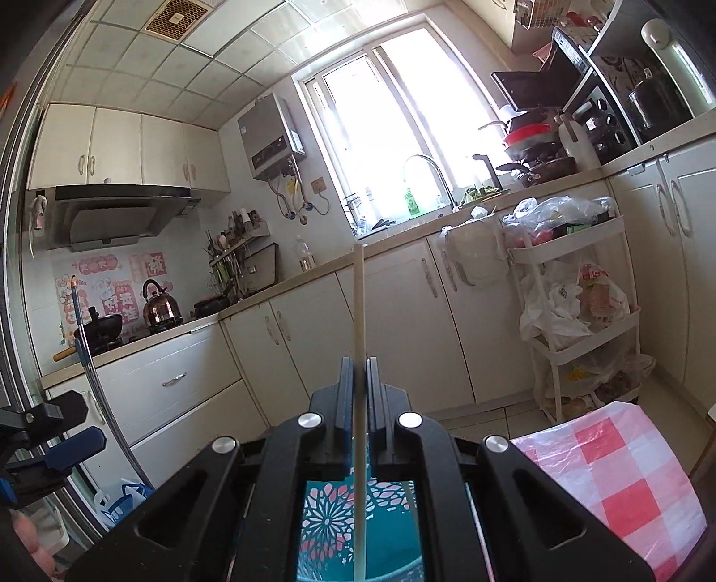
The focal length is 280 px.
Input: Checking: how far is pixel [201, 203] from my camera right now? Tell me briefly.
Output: About 1.74 m.
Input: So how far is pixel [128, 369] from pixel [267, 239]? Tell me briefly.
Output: Approximately 1.23 m.
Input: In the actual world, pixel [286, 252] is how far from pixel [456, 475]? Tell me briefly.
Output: ~1.79 m
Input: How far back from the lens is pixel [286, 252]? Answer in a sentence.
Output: That's 1.73 m.
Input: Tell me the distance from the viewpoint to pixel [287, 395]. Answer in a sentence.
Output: That's 1.30 m.
